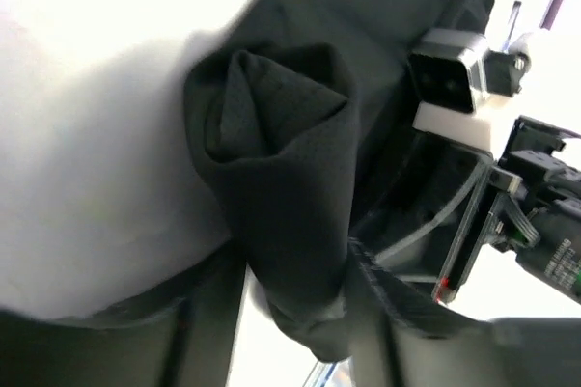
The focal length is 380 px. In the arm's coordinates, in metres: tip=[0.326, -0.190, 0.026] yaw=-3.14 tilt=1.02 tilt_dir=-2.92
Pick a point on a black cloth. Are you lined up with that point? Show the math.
Black cloth: at (292, 107)
Where the gripper would land if it went straight down: (257, 226)
Offset right in the picture ≈ -0.012 m (measured in the arm's xy plane; from this camera angle, the point appears right of the landing spot)
Offset up in the picture ≈ 0.066 m
Picture right, in the arm's axes = (cos(yaw), sin(yaw)) = (cos(-3.14), sin(-3.14)) = (-1.000, -0.002)
Picture up, in the arm's axes = (-sin(yaw), cos(yaw)) = (0.002, -1.000)
Move = offset right × picture right + offset up × picture up = -0.012 × (-1.000, -0.002) + 0.066 × (0.002, -1.000) = (0.012, -0.066) m
Goal = tip + move = (0.326, -0.190) + (0.012, -0.066) = (0.338, -0.256) m
Length of the move = √(0.012² + (-0.066)²) = 0.067 m
Lined up (within 0.02 m)? 0.067 ≥ 0.02, so no
